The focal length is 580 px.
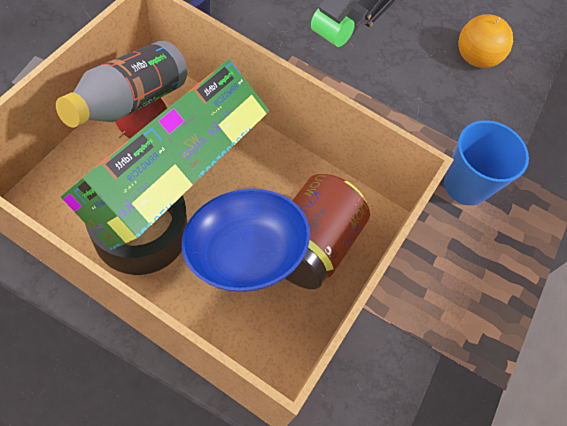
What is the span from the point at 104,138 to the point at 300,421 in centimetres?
39.3

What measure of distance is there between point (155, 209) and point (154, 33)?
294 mm

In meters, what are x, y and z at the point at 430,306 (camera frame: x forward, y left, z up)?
(0.647, -0.163, -0.104)

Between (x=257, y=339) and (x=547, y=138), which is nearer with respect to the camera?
(x=257, y=339)

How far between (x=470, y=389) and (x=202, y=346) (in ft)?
3.56

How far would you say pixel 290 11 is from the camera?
0.83 meters

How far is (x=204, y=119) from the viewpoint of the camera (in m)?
0.58

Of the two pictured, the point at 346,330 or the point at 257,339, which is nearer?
the point at 346,330

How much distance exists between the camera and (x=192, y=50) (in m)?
0.70

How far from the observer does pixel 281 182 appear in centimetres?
69.4

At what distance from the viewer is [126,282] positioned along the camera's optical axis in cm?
61.7

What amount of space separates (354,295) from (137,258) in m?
0.24

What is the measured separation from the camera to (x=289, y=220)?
1.892ft

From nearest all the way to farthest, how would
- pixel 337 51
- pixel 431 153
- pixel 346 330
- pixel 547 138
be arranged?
pixel 346 330 < pixel 431 153 < pixel 337 51 < pixel 547 138

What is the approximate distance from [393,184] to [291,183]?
0.12 m

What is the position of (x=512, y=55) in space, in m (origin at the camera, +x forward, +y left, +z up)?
(0.836, -0.329, 0.226)

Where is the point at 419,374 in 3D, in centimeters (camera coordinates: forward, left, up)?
(61.2, -14.3, -16.9)

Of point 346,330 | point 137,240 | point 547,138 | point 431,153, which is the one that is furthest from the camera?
point 547,138

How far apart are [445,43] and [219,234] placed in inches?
18.40

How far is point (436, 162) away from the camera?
1.972ft

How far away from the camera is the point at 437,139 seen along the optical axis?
75.2 centimetres

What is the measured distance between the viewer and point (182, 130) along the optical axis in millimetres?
561

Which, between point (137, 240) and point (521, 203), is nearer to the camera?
point (137, 240)
